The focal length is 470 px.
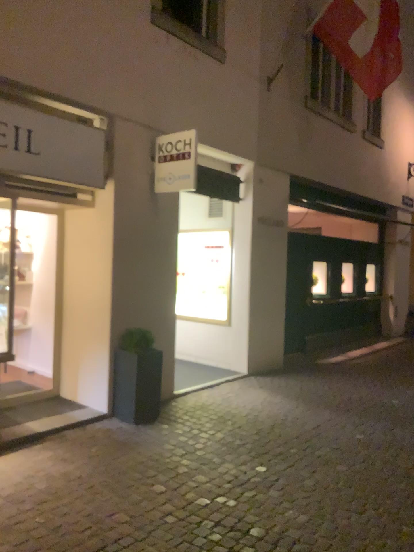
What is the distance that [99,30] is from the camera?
14.8 feet

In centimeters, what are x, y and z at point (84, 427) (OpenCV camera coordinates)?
(-116, 150, 444)

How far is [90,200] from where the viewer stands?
484 cm

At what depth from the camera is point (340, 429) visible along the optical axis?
458 centimetres

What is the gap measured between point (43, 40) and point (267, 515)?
4157mm

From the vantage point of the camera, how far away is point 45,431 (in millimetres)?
4184

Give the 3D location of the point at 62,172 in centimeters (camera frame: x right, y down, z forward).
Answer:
(-134, -91, 435)

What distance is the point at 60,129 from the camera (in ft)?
14.1

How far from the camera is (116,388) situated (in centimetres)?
478

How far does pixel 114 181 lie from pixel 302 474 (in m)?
3.25

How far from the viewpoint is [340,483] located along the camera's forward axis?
136 inches

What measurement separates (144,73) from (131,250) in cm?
188

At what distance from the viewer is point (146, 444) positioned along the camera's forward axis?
4152 mm

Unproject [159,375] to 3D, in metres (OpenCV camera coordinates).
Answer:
(-0.50, 1.12, 4.97)

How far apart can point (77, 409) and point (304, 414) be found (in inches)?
93.3

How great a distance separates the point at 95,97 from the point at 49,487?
11.4 ft

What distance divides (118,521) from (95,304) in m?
2.44

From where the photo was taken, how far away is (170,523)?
2904 millimetres
